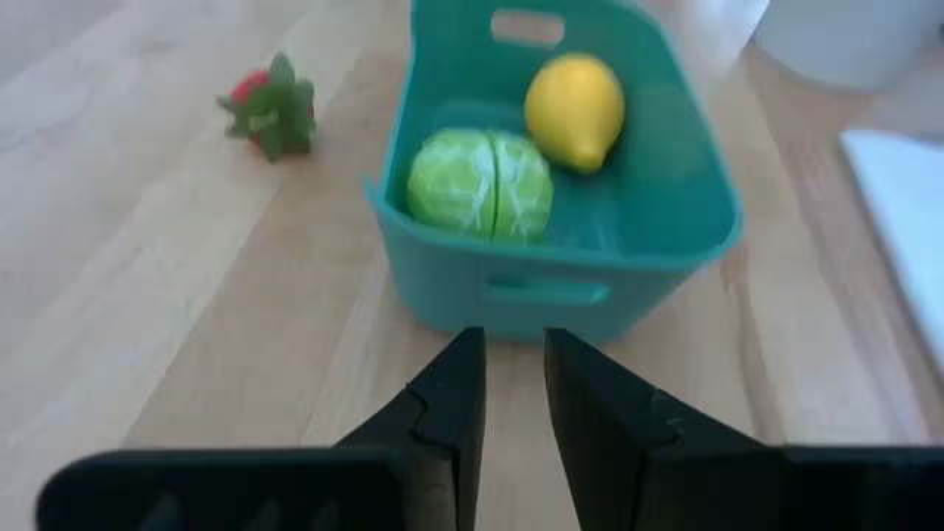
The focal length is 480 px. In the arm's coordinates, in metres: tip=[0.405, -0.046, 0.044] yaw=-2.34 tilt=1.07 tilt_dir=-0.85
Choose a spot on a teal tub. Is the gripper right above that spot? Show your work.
Teal tub: pixel (643, 223)
Going straight down, the gripper lands at: (486, 435)
Error right in the picture: about 0.059 m
Error up in the picture: about 0.078 m
Picture right, in the arm's axes = (cos(yaw), sin(yaw)) = (cos(-2.34), sin(-2.34)) = (-0.696, -0.718)
Picture up, in the arm's axes = (-sin(yaw), cos(yaw)) = (0.718, -0.696)
Move = error right * picture right + error up * picture up = 0.059 * (-0.696, -0.718) + 0.078 * (0.718, -0.696) = (0.015, -0.097) m
New position = tip + move = (0.405, -0.046) + (0.015, -0.097) = (0.420, -0.143) m
Length of the move = sqrt(0.015^2 + (-0.097)^2) = 0.098 m
Lined up (within 0.02 m)? 0.098 >= 0.02, so no
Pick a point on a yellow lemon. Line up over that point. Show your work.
Yellow lemon: pixel (575, 105)
Going straight down, the gripper lands at: (486, 435)
Error right in the picture: about 0.031 m
Error up in the picture: about 0.123 m
Picture right, in the arm's axes = (cos(yaw), sin(yaw)) = (cos(-2.34), sin(-2.34)) = (-0.696, -0.718)
Picture up, in the arm's axes = (-sin(yaw), cos(yaw)) = (0.718, -0.696)
Move = error right * picture right + error up * picture up = 0.031 * (-0.696, -0.718) + 0.123 * (0.718, -0.696) = (0.067, -0.108) m
New position = tip + move = (0.405, -0.046) + (0.067, -0.108) = (0.472, -0.154) m
Length of the move = sqrt(0.067^2 + (-0.108)^2) = 0.127 m
Lined up before moving (within 0.02 m)? 0.127 >= 0.02, so no
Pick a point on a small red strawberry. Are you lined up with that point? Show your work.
Small red strawberry: pixel (267, 102)
Going straight down, the gripper lands at: (486, 435)
Error right in the picture: about -0.094 m
Error up in the picture: about 0.120 m
Picture right, in the arm's axes = (cos(yaw), sin(yaw)) = (cos(-2.34), sin(-2.34)) = (-0.696, -0.718)
Picture up, in the arm's axes = (-sin(yaw), cos(yaw)) = (0.718, -0.696)
Move = error right * picture right + error up * picture up = -0.094 * (-0.696, -0.718) + 0.120 * (0.718, -0.696) = (0.152, -0.016) m
New position = tip + move = (0.405, -0.046) + (0.152, -0.016) = (0.557, -0.062) m
Length of the move = sqrt(0.152^2 + (-0.016)^2) = 0.153 m
Lined up (within 0.02 m)? 0.153 >= 0.02, so no
